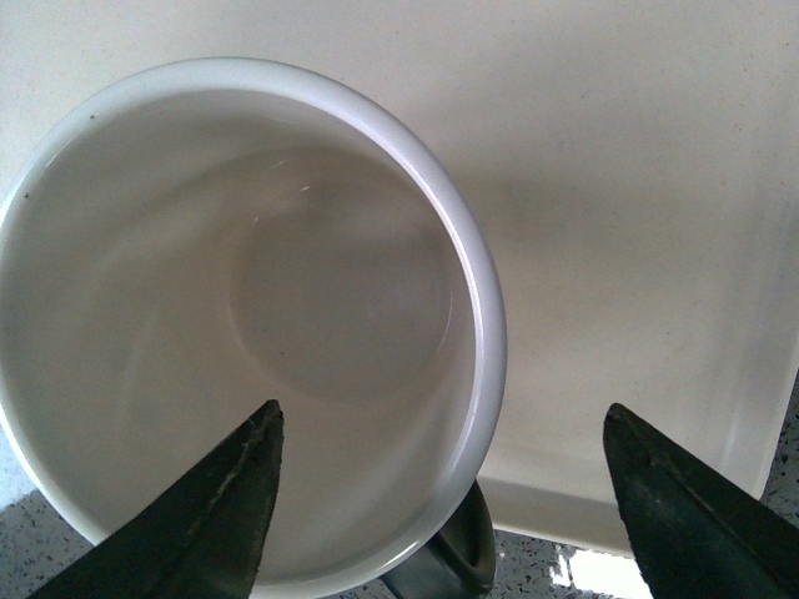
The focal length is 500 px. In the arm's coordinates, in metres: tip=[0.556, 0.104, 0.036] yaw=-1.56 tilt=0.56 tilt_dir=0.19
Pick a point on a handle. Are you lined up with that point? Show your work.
Handle: at (453, 567)
Spot straight below the gripper: (438, 416)
Offset right in the image ≈ 0.004 m
Offset up in the image ≈ -0.029 m
Image right, in the arm's axes = (cos(yaw), sin(yaw)) = (cos(-1.56), sin(-1.56)) = (0.011, -1.000)
Image up, in the arm's axes = (-sin(yaw), cos(yaw)) = (1.000, 0.011)
Move = offset right × image right + offset up × image up = 0.004 × (0.011, -1.000) + (-0.029) × (1.000, 0.011) = (-0.029, -0.004) m
Target = tip + move = (0.556, 0.104) + (-0.029, -0.004) = (0.527, 0.100) m
Length of the move = √((-0.029)² + (-0.004)²) = 0.029 m
Lined up (within 0.02 m)? 0.029 ≥ 0.02, so no
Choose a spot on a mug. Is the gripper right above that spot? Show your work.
Mug: at (231, 236)
Spot straight below the gripper: (438, 416)
Offset right in the image ≈ -0.071 m
Offset up in the image ≈ 0.046 m
Image right, in the arm's axes = (cos(yaw), sin(yaw)) = (cos(-1.56), sin(-1.56)) = (0.011, -1.000)
Image up, in the arm's axes = (-sin(yaw), cos(yaw)) = (1.000, 0.011)
Move = offset right × image right + offset up × image up = -0.071 × (0.011, -1.000) + 0.046 × (1.000, 0.011) = (0.045, 0.072) m
Target = tip + move = (0.556, 0.104) + (0.045, 0.072) = (0.601, 0.176) m
Length of the move = √(0.045² + 0.072²) = 0.085 m
Lined up (within 0.02 m)? 0.085 ≥ 0.02, so no
